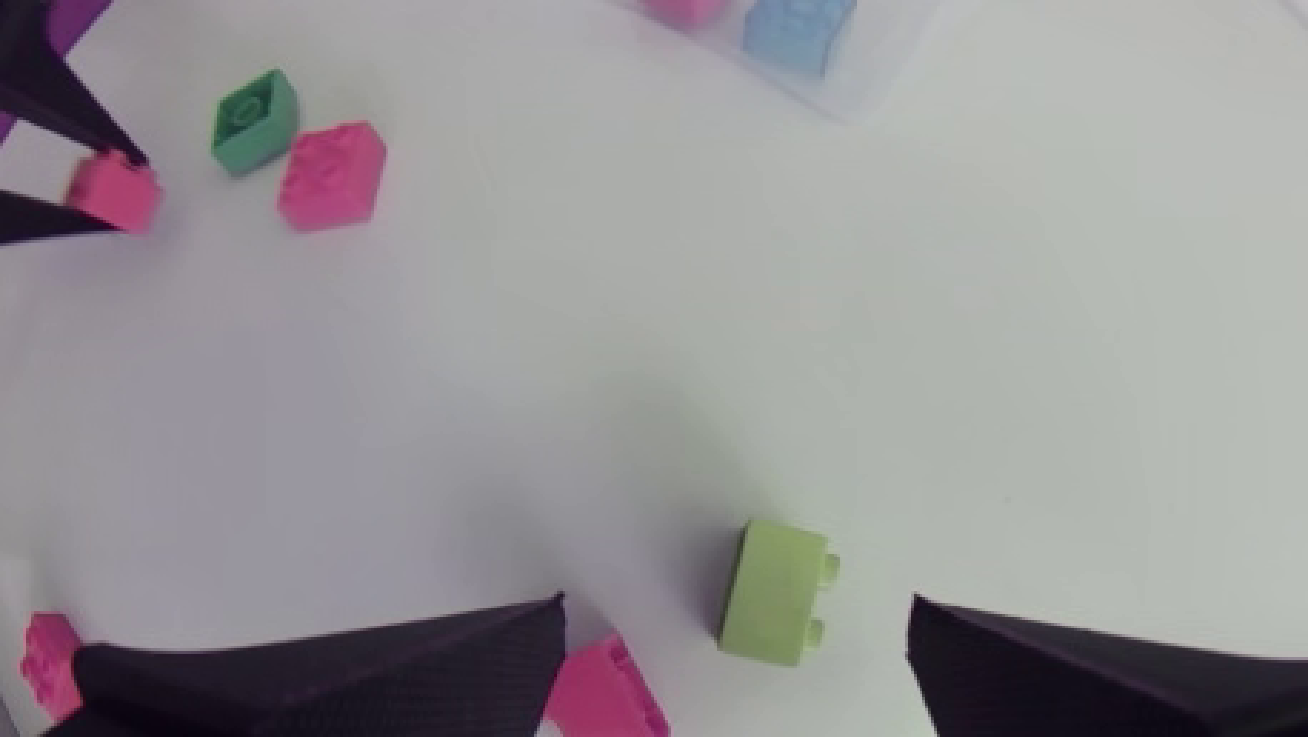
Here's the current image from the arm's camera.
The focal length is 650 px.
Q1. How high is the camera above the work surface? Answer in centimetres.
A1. 17.8

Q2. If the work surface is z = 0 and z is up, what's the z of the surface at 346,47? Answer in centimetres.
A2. 0.0

